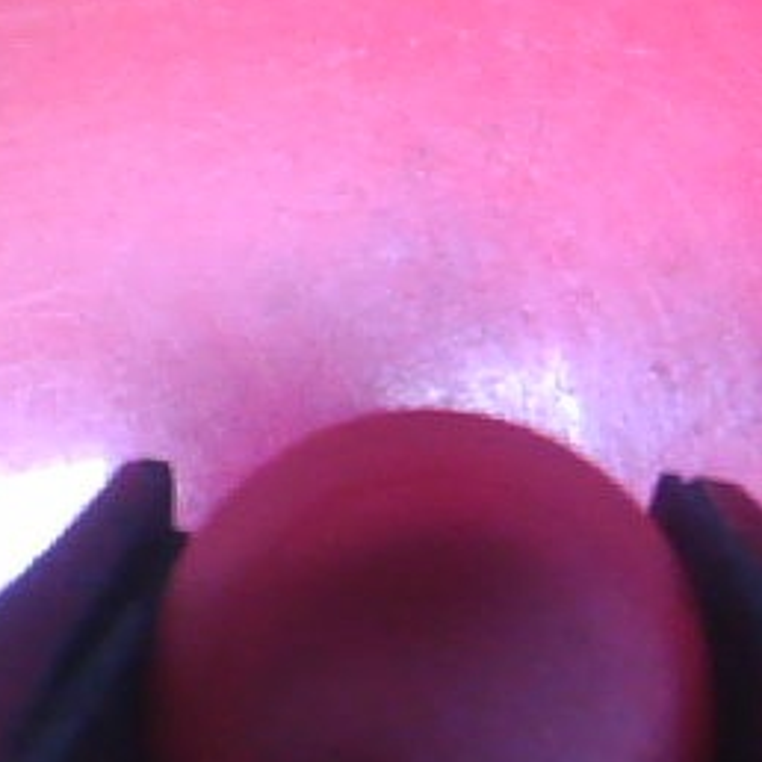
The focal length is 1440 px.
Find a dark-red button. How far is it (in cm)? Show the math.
Position in the image: (429, 668)
Edge pixels: (152, 713), (710, 713)
Span in pixels = 710 - 152 = 558 px
Real span ~ 3.8 cm
Depth = focal length * real span / span in pixels = 1440 * 3.8 / 558 = 9.8 cm
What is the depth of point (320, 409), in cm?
17.6
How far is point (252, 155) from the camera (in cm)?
18.0
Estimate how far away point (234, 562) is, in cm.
10.2
